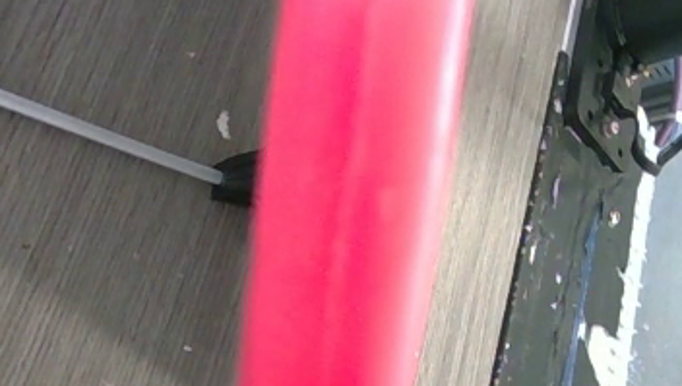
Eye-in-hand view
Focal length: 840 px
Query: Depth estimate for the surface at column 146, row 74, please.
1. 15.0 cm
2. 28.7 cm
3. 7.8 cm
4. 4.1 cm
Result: 2
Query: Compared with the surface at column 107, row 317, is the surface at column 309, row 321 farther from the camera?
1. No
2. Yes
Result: 1
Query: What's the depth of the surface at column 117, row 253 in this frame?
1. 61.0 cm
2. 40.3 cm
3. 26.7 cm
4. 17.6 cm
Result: 3
